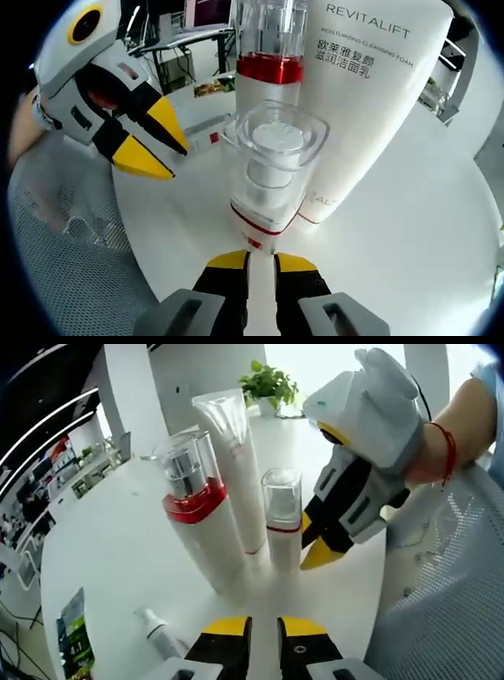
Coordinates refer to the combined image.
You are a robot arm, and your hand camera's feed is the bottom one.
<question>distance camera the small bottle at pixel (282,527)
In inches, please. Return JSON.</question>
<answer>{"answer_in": 5.7}</answer>
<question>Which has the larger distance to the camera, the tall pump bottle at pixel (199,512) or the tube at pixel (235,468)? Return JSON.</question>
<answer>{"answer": "tube"}</answer>
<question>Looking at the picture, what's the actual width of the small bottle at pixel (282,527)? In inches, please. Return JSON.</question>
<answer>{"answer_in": 1.1}</answer>
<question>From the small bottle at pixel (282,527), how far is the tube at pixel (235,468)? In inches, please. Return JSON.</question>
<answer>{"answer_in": 2.2}</answer>
